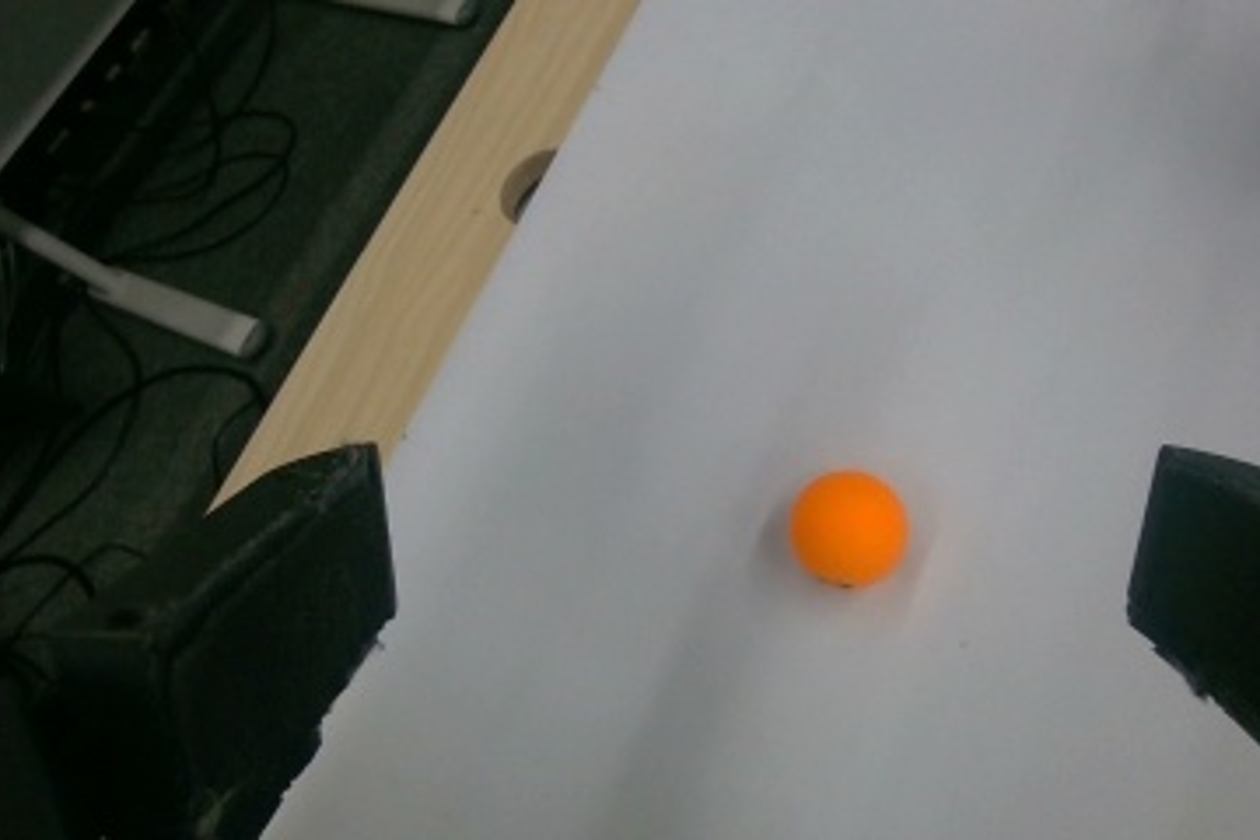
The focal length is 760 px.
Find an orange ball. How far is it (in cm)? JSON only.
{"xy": [848, 526], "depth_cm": 24.8}
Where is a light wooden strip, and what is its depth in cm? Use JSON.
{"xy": [355, 386], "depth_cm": 38.4}
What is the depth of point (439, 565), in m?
0.32
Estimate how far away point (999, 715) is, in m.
0.25
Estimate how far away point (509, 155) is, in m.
0.41
